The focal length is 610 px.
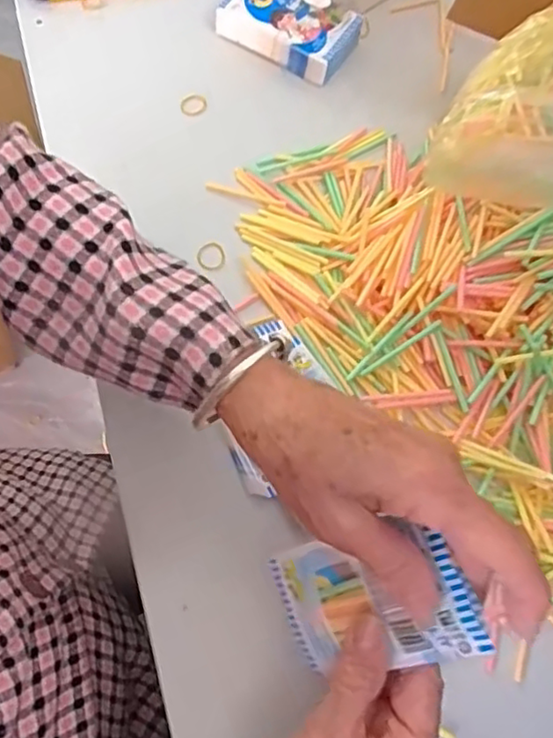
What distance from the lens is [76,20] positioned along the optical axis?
20.90 inches

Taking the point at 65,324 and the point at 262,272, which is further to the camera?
the point at 262,272

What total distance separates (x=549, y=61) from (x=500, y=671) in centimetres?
40.5

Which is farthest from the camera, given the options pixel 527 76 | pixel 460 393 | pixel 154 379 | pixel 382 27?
pixel 382 27

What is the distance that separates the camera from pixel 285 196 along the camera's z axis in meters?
0.475

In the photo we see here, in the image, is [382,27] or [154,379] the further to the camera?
[382,27]

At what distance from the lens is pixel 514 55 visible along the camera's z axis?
47.4cm

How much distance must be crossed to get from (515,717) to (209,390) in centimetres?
26.0

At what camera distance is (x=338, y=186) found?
48.9 centimetres

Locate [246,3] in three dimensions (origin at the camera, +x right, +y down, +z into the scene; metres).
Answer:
(-0.031, -0.300, 0.532)

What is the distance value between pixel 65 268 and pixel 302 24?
358 millimetres

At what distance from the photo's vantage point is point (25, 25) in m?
0.517

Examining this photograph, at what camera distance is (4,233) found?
275mm

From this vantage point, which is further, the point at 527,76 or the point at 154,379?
the point at 527,76

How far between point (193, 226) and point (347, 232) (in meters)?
0.110

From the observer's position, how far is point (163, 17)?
546 millimetres

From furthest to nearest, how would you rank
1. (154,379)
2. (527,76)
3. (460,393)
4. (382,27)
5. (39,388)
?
1. (39,388)
2. (382,27)
3. (527,76)
4. (460,393)
5. (154,379)

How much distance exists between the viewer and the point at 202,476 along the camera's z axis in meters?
0.372

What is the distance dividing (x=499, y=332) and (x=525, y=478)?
0.095 meters

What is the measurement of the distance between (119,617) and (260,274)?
26.7 centimetres

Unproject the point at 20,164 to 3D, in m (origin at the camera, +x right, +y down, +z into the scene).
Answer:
(-0.121, -0.095, 0.277)

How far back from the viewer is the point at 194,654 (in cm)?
32.5

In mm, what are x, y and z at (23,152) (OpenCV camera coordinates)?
(-121, -102, 281)
